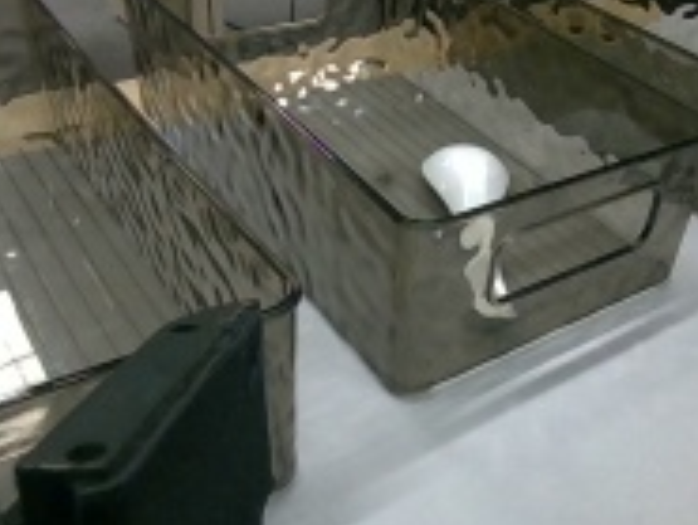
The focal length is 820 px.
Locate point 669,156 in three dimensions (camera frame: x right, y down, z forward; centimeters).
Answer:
(12.1, -4.0, 29.4)

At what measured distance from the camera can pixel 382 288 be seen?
0.901ft

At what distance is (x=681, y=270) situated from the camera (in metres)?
0.36

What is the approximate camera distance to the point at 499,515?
0.839 ft

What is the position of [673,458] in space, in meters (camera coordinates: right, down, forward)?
(0.114, 0.069, 0.272)

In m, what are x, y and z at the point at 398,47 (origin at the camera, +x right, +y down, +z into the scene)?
(0.031, -0.129, 0.500)

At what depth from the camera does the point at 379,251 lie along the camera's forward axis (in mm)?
268

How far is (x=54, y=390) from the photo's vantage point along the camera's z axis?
19.6 cm

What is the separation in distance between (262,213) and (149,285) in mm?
53

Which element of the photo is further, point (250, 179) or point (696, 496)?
point (250, 179)

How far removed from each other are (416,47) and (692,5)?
0.20 m

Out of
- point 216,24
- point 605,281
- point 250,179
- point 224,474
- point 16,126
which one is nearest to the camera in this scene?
point 224,474

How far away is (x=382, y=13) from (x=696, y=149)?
250 millimetres

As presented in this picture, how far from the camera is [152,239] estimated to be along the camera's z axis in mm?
333

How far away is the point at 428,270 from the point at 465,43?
8.67 inches

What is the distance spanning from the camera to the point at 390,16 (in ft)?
1.63

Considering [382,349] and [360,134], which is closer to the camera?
[382,349]

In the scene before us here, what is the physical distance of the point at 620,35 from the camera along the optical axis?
403mm

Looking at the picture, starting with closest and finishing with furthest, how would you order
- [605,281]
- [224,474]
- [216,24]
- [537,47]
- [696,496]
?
[224,474] → [696,496] → [605,281] → [537,47] → [216,24]

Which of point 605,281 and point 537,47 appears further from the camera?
point 537,47

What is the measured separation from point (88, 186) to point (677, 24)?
0.39 m

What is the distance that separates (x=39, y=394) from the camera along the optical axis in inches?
7.63

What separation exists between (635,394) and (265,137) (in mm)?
172
